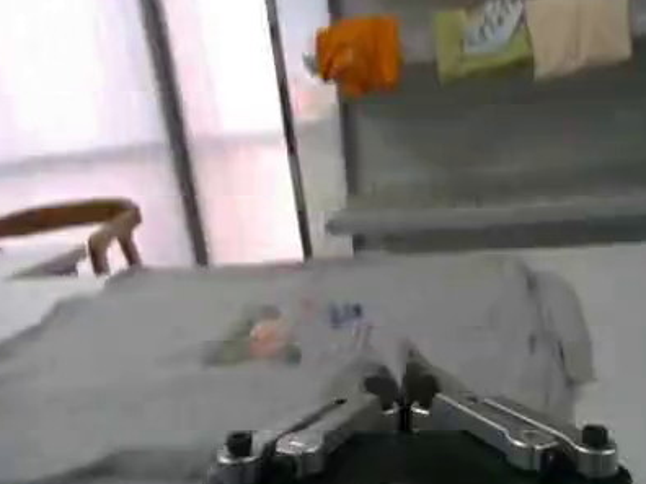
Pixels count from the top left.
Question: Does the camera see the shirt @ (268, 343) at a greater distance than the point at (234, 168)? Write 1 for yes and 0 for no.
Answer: 0

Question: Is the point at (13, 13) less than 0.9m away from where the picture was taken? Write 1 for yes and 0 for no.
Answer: 0

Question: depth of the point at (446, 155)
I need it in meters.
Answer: Close to 1.52m.

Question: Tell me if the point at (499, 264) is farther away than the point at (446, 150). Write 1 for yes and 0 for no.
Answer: 0

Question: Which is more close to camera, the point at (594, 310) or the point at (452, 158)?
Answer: That's the point at (594, 310).

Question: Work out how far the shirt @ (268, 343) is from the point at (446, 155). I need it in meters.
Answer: They're about 1.15m apart.

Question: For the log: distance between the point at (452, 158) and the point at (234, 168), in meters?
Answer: ~0.82m

